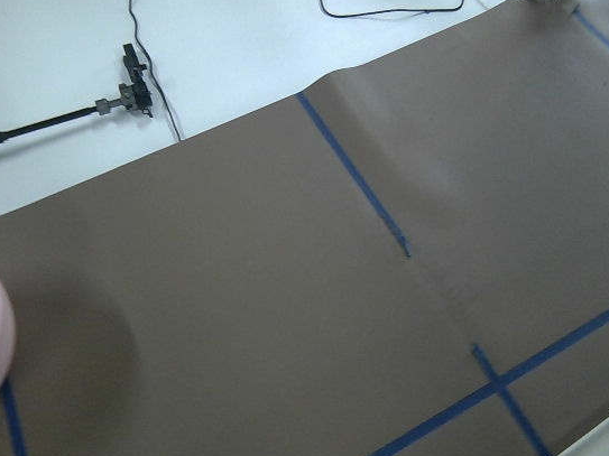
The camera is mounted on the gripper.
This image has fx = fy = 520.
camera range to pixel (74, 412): 0.47 m
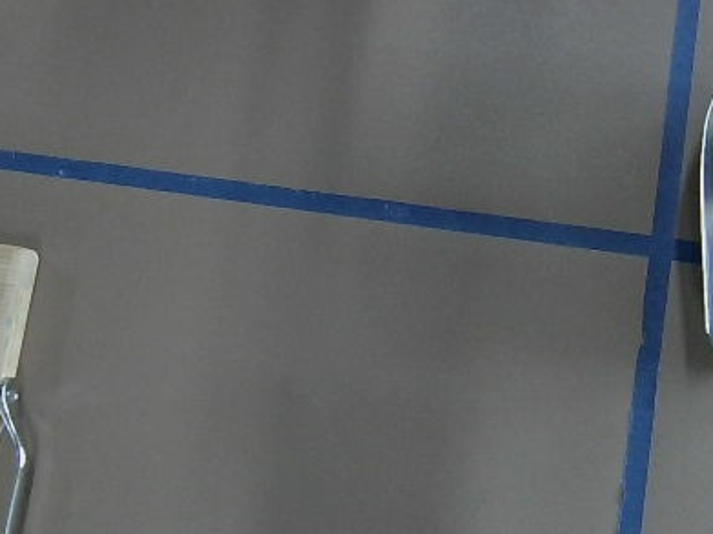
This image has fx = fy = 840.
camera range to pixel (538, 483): 0.37 m
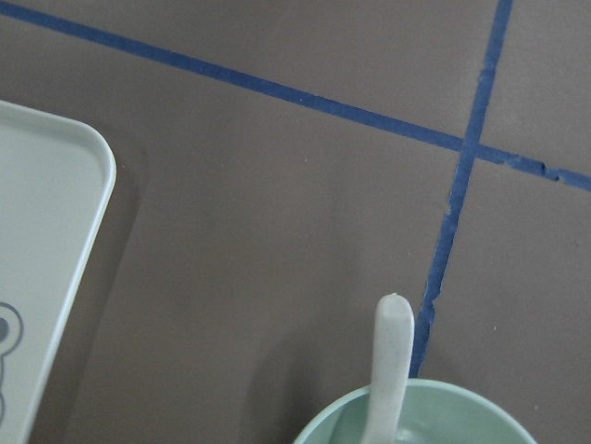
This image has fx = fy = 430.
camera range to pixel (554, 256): 0.27 m
